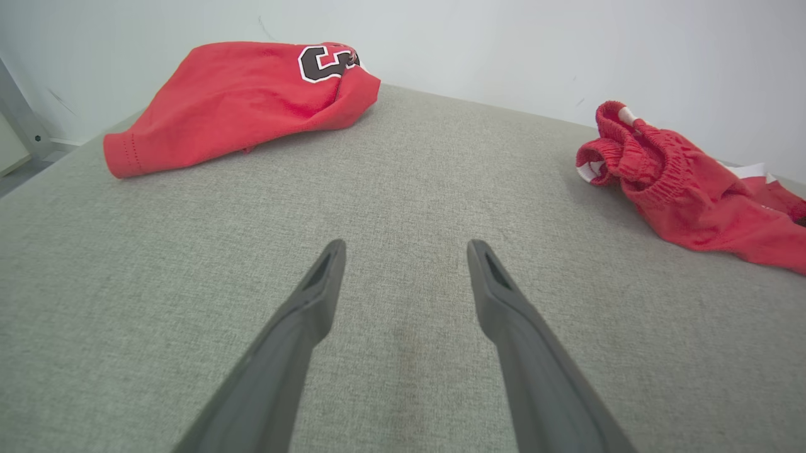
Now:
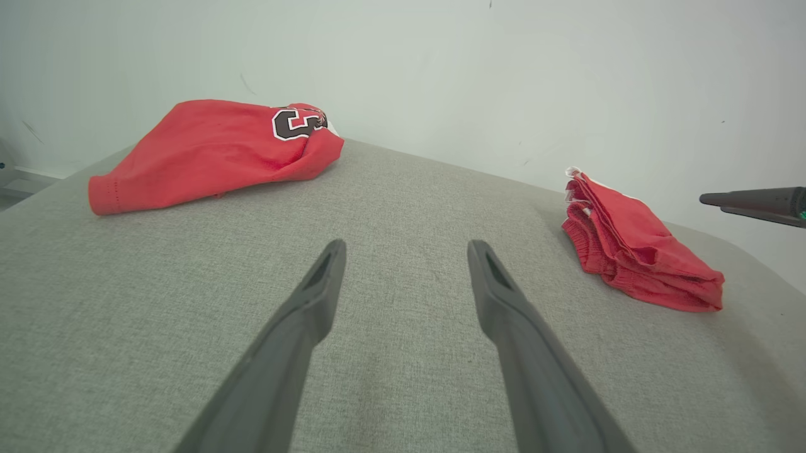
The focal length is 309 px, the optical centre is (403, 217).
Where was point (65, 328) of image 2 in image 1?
[94, 307]
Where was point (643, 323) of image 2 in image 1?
[748, 286]
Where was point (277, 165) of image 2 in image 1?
[308, 111]
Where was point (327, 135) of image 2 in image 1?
[361, 74]
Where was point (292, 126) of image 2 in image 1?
[321, 64]
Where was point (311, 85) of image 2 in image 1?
[336, 24]
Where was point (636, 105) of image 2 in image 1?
[721, 26]
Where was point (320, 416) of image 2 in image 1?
[386, 404]
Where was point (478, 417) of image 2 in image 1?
hidden
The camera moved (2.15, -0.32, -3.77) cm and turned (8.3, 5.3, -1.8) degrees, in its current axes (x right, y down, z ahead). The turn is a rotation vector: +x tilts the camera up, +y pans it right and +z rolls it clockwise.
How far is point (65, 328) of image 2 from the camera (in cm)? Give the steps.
Same point in image 1: (94, 307)
Lens distortion: too large to triangulate
Depth by eye ≈ 16.0 cm
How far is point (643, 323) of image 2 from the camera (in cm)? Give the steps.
Same point in image 1: (748, 286)
Lens distortion: too large to triangulate
Depth by eye ≈ 26.2 cm
